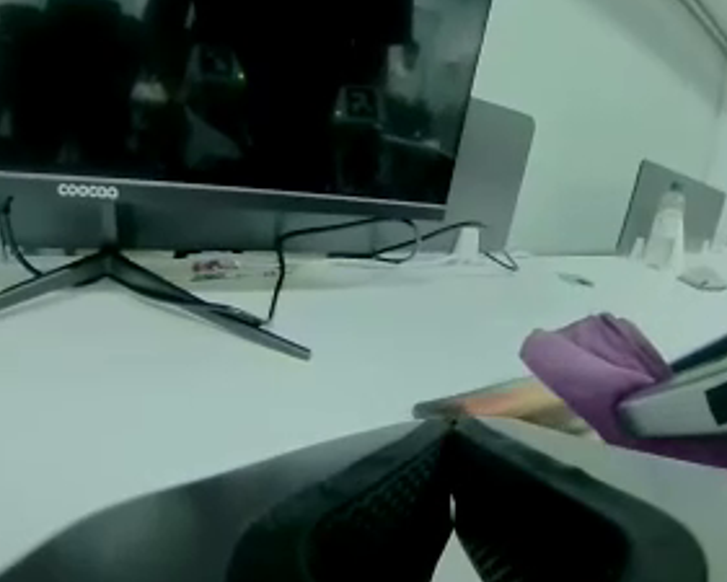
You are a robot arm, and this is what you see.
Operator: the surface at [650, 215] vs the surface at [319, 306], which is further away
Robot: surface at [650, 215]
Operator: the surface at [265, 254] vs the surface at [715, 391], which is further away
Robot: surface at [265, 254]
Operator: the surface at [151, 477] vs the surface at [200, 347], which is further away
Robot: surface at [200, 347]
Operator: 70 cm — is the surface at [557, 301] closer than that to the camera?
Robot: yes
Operator: Please give distance of the surface at [319, 306] from the surface at [200, 347]. Answer in cm. Digits only.
Robot: 13.1
Operator: Now find how far the surface at [265, 254] is from the surface at [715, 391]. Answer in cm. Digits only.
Robot: 45.2
